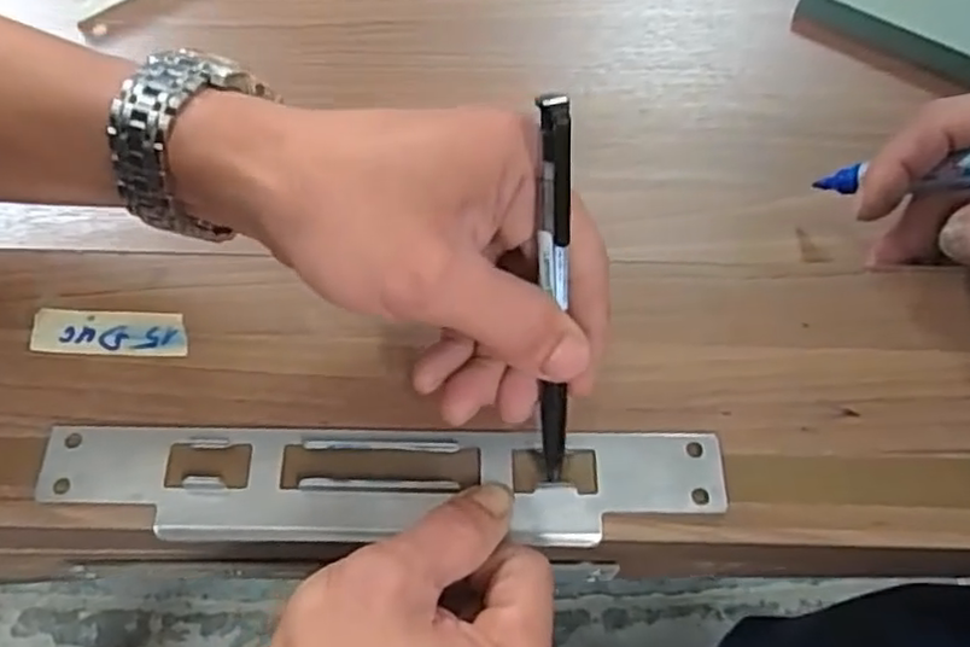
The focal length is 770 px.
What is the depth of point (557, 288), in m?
0.25
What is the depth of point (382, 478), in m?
0.29
